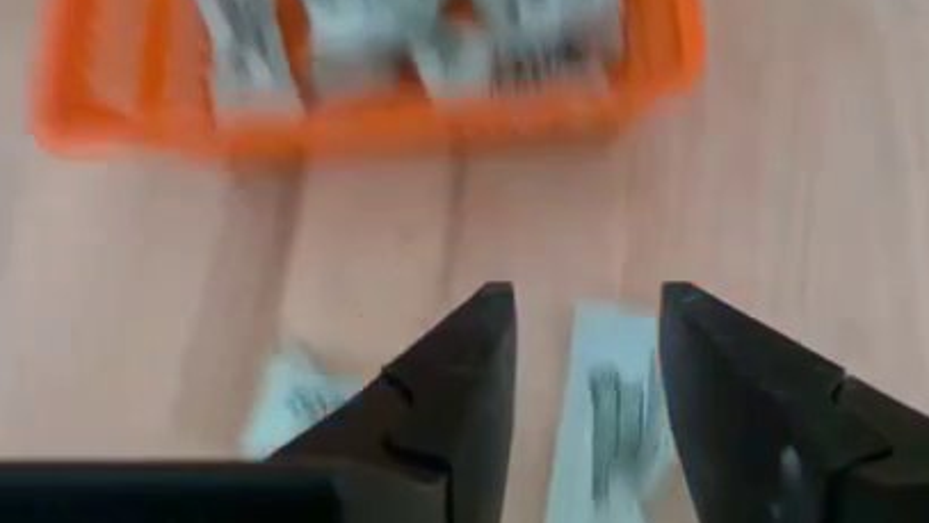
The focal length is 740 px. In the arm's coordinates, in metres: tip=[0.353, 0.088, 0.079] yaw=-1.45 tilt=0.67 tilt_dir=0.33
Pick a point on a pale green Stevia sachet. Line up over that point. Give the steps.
Pale green Stevia sachet: at (606, 435)
Going straight down, the gripper lands at: (606, 356)
Error right in the image ~ 0.000 m
Error up in the image ~ -0.019 m
Image right, in the arm's axes = (cos(yaw), sin(yaw)) = (cos(-1.45), sin(-1.45)) = (0.121, -0.993)
Image up, in the arm's axes = (-sin(yaw), cos(yaw)) = (0.993, 0.121)
Move = error right * image right + error up * image up = 0.000 * (0.121, -0.993) + (-0.019) * (0.993, 0.121) = (-0.019, -0.002) m
Goal = tip + move = (0.353, 0.088) + (-0.019, -0.002) = (0.334, 0.086) m
Distance to move = sqrt((-0.019)**2 + (-0.002)**2) = 0.019 m
Already lined up (within 0.02 m)? 0.019 < 0.02, so yes
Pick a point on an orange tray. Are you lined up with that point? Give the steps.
Orange tray: at (669, 44)
Going straight down, the gripper lands at: (606, 356)
Error right in the image ~ 0.018 m
Error up in the image ~ 0.061 m
Image right, in the arm's axes = (cos(yaw), sin(yaw)) = (cos(-1.45), sin(-1.45)) = (0.121, -0.993)
Image up, in the arm's axes = (-sin(yaw), cos(yaw)) = (0.993, 0.121)
Move = error right * image right + error up * image up = 0.018 * (0.121, -0.993) + 0.061 * (0.993, 0.121) = (0.063, -0.010) m
Goal = tip + move = (0.353, 0.088) + (0.063, -0.010) = (0.416, 0.078) m
Distance to move = sqrt(0.063**2 + (-0.010)**2) = 0.064 m
Lined up (within 0.02 m)? 0.064 >= 0.02, so no
